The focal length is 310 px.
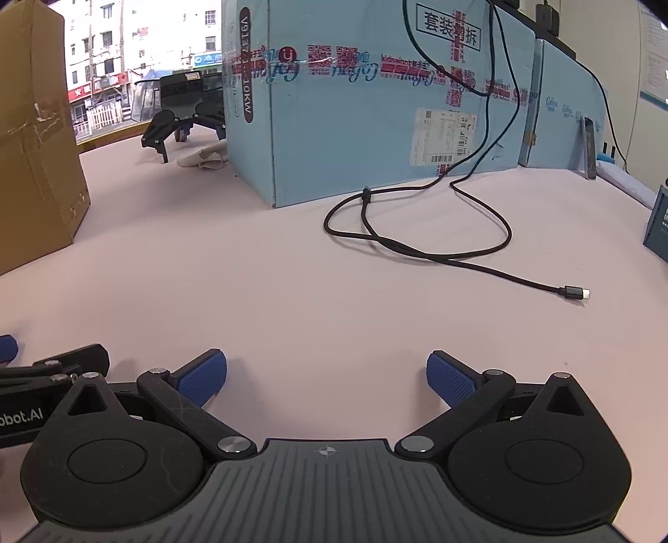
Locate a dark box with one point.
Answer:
[660,226]

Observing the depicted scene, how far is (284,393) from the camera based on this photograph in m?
0.142

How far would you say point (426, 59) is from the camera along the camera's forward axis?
0.894ft

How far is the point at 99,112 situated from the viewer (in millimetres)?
2550

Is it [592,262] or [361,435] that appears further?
[592,262]

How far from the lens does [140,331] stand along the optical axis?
16.9 centimetres

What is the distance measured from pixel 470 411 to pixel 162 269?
0.744ft

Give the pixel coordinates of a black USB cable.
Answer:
(418, 247)

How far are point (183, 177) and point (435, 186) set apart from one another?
338mm

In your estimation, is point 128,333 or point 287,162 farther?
point 287,162

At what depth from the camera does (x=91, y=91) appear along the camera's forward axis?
7.684ft

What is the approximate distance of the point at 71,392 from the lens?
62 millimetres

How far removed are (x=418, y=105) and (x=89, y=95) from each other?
401.3 cm

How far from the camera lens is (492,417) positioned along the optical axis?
68 millimetres

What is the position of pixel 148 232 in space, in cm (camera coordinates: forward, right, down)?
(26.5, -17.1, -4.5)

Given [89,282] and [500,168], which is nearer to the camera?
[89,282]

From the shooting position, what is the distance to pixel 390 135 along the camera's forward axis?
314 millimetres

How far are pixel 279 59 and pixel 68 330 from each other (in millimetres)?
267

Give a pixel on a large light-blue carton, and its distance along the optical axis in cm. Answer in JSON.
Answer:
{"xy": [376, 105], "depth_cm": 28.3}

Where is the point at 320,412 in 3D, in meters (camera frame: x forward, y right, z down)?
(0.134, -0.002, 0.061)
